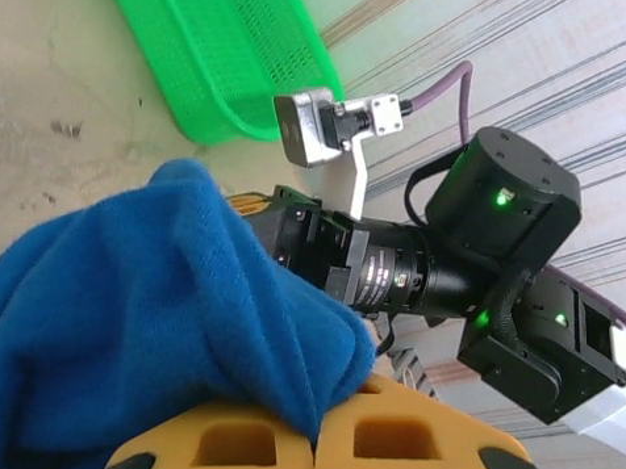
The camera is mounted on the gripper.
Prompt: Given the spot at (x=488, y=89) and the spot at (x=512, y=357), return the one farther from the camera.
Response: spot at (x=488, y=89)

Prompt: From where this photo was taken, how far away is the spot at (x=346, y=361)? Answer in cm. Number only.
Response: 7.8

Prompt: Kindly provide the distance between the spot at (x=346, y=361) and the spot at (x=243, y=47). Answer in cm. Number only.
Response: 70.6

Prompt: Need to know the nearer one: the spot at (x=299, y=397) or the spot at (x=524, y=92).
Response: spot at (x=299, y=397)

Prompt: Depth to the spot at (x=617, y=196), please. Answer in cm. Number only.
Response: 60.8

Prompt: Estimate how far from the lens the spot at (x=243, y=47) is. Answer in cm. Number only.
Response: 71.5

Prompt: Can you measure the spot at (x=617, y=196) to the spot at (x=299, y=397)? Answer in cm. Number only.
Response: 65.1

